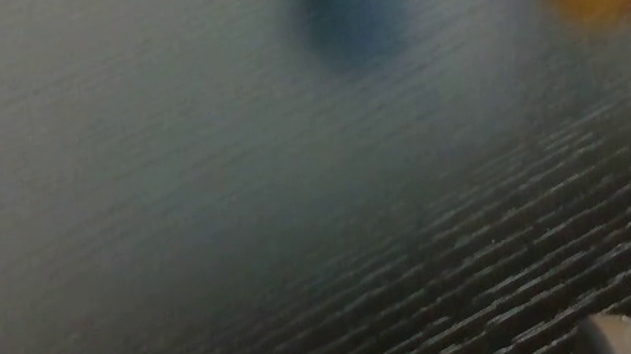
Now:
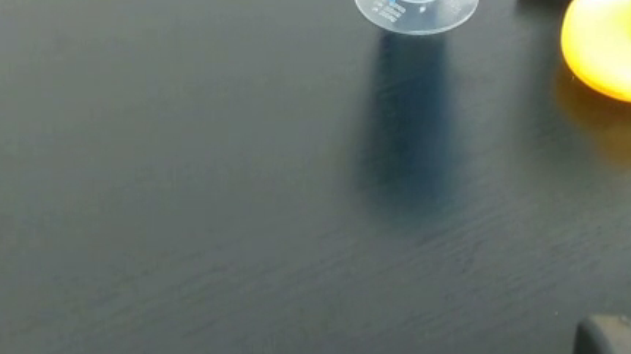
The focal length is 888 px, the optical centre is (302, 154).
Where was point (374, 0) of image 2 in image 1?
out of view
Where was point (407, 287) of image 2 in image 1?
[330, 217]
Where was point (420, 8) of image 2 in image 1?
out of view
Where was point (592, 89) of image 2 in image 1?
out of view
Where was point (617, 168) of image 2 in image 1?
[569, 54]
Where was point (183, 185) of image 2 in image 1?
[75, 97]
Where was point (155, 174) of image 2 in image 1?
[42, 85]
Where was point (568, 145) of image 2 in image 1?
[516, 25]
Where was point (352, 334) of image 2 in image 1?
[269, 278]
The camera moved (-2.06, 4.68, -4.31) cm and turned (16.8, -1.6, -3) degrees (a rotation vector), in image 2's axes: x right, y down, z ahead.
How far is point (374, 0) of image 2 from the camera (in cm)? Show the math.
Same point in image 1: out of view, so can't triangulate
Depth ≈ 36.8 cm
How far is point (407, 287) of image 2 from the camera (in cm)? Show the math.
Same point in image 1: (330, 217)
Lens distortion: small
Corrected for the turn = (330, 217) rotated by (-16.8, 1.6, 3) degrees = (347, 495)
Shift in y = 495 − 287 = 208 px
Pixels from centre = 495 − 154 = 341 px
Depth = (focal length × move down − pixels from centre × move ahead) ÷ shift = (888 × 4.68 − 341 × (-4.31)) ÷ 208 = (4155.84 − (-1469.71)) ÷ 208 = 5625.55 ÷ 208 = 27.0 cm
